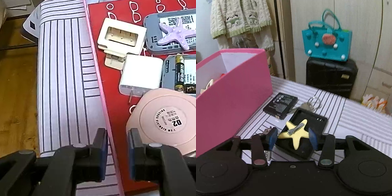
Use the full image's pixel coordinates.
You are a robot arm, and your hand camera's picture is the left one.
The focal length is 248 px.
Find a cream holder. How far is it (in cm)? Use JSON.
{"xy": [122, 36], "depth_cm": 29.0}
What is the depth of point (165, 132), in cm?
20.7
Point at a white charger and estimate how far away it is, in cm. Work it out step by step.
Position in the image: (140, 76)
Opposite edges: (137, 96), (143, 55)
Size in the image = sqrt((143 - 137)**2 + (96 - 55)**2) = 41 px
Actual size ~ 4.6 cm
Depth = focal length * actual size / size in the image = 248 * 4.6 / 41 = 27.8 cm
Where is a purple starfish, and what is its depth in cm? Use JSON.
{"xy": [175, 33], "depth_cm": 28.9}
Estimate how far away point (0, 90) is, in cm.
110.1
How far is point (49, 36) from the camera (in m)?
0.34
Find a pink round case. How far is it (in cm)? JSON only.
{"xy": [168, 121], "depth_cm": 21.7}
